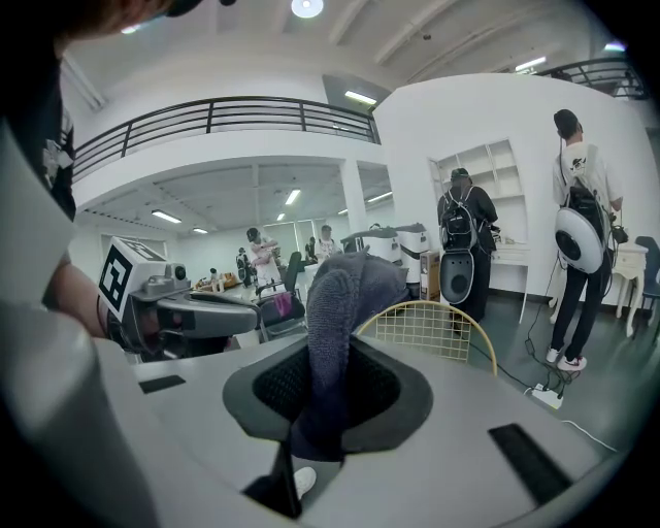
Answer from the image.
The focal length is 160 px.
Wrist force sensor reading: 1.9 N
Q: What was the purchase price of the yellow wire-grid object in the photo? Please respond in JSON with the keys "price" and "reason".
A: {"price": null, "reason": "The purchase price cannot be determined from the photo."}
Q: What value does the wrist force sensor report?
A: The wrist force sensor reports 1.9 N.
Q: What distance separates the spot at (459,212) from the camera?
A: 1.06 meters.
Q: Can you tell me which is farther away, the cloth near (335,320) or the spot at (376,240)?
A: The spot at (376,240).
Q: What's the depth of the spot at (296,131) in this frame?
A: 1.95 meters.
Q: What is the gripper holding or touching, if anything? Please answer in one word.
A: Cloth
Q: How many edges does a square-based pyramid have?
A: Eight edges
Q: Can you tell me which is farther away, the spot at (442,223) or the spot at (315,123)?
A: The spot at (315,123).
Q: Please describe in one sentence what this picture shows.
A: A wide-angle view from a gripper shows a greyish-blue cloth in the foreground, with several people, some wearing equipment on their backs, in a white-walled room with a railed upper level.
